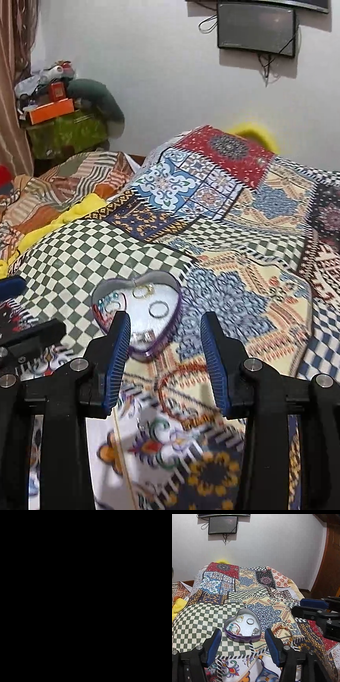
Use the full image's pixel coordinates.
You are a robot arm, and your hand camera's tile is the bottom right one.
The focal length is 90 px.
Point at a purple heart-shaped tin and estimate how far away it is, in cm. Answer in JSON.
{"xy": [241, 639], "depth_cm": 21.8}
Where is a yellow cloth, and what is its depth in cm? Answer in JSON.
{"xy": [175, 610], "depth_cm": 35.9}
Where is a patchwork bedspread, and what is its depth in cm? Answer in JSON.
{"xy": [257, 589], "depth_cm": 44.7}
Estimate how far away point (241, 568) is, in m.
0.68
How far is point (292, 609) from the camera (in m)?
0.13
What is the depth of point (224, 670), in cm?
15.9
